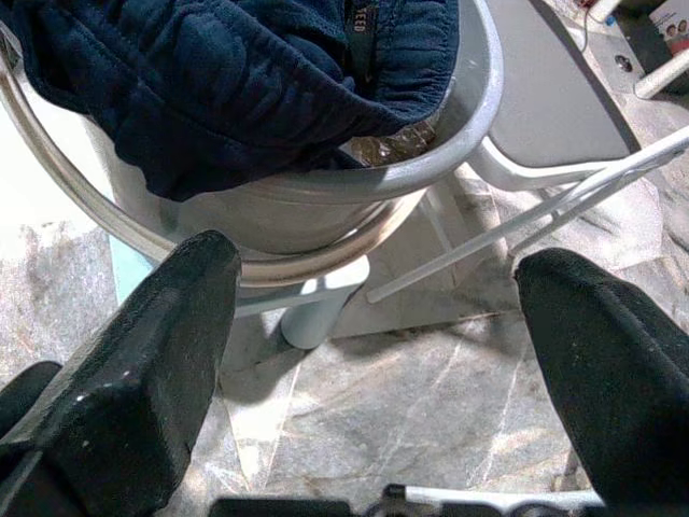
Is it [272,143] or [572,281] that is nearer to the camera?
[572,281]

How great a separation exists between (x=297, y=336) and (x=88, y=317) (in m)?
0.34

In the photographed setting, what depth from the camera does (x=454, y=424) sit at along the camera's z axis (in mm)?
863

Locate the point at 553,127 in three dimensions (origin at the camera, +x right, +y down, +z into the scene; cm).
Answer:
(30.7, -18.6, 63.6)

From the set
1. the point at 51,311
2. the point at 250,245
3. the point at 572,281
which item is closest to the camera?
the point at 572,281

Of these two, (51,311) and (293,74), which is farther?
(51,311)

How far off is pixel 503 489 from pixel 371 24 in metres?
0.89

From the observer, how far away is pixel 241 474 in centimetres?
70.4

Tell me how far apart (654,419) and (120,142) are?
0.18 meters

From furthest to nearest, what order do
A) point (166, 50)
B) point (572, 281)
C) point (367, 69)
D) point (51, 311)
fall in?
point (51, 311) > point (367, 69) > point (166, 50) > point (572, 281)

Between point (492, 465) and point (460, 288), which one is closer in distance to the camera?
point (492, 465)

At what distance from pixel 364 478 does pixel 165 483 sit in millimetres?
784

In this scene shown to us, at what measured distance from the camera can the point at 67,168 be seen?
264 millimetres

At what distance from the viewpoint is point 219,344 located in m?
0.09

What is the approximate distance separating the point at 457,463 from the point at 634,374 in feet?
2.87

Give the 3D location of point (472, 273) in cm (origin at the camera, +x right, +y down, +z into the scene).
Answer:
(30.0, 4.2, 102.3)

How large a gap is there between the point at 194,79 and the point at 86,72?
38 millimetres

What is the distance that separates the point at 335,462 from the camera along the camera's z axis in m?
0.76

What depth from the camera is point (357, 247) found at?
38.4cm

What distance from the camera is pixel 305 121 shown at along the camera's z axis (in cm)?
16.5

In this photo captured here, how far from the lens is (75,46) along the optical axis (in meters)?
0.14

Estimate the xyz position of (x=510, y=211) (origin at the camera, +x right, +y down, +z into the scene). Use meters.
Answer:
(0.438, -0.114, 1.146)

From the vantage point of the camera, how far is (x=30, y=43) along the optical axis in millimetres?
149
